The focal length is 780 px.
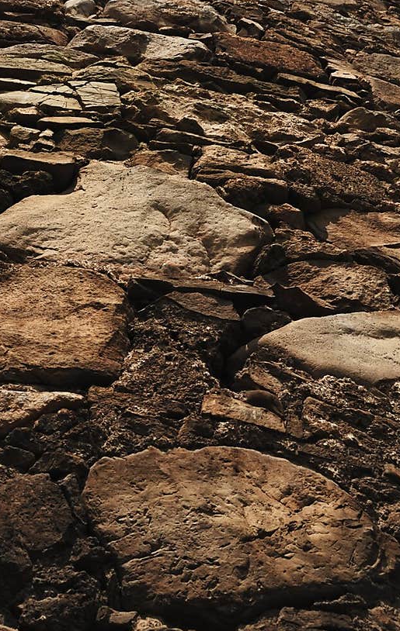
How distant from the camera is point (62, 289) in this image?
1.49 m

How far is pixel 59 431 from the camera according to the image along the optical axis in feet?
4.15

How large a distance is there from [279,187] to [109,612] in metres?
1.11

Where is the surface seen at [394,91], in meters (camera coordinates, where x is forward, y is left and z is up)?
(2.56, -0.64, 0.74)

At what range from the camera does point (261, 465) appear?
1.32 m

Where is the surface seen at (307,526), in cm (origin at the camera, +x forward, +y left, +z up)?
(125, -16, -32)

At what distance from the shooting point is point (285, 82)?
235 centimetres

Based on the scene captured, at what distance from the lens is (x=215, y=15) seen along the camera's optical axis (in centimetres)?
250

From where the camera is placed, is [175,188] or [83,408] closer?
[83,408]

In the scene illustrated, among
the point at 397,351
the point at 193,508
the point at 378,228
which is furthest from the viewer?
the point at 378,228

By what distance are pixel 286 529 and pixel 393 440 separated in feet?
0.96

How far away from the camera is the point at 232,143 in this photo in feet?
6.54

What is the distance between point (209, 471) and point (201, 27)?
1626mm

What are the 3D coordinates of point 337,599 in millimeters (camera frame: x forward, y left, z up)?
(1171, -192, -398)

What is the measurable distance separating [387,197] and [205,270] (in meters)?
0.67

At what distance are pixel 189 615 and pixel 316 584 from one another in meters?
0.19

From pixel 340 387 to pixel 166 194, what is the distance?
60 centimetres

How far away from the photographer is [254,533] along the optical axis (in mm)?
1216

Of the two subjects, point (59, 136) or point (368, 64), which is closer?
point (59, 136)

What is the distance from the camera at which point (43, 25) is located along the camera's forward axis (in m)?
2.27

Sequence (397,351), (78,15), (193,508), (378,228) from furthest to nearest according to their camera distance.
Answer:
(78,15) → (378,228) → (397,351) → (193,508)

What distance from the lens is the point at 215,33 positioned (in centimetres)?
241

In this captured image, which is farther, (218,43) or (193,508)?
(218,43)
